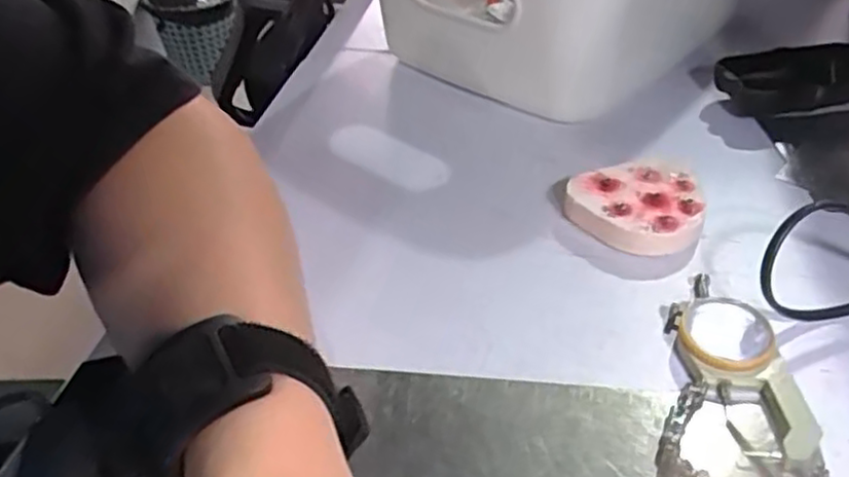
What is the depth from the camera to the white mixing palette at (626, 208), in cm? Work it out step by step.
Edge pixels: (563, 199), (705, 213)
True size parallel to the image plane ≈ 7.3 cm
Size in pixels = √((705 - 563)² + (213 - 199)²) = 143 px
Focal length ≈ 720 px
Depth = focal length × true size / size in pixels = 720 × 7.3 / 143 = 36.8 cm
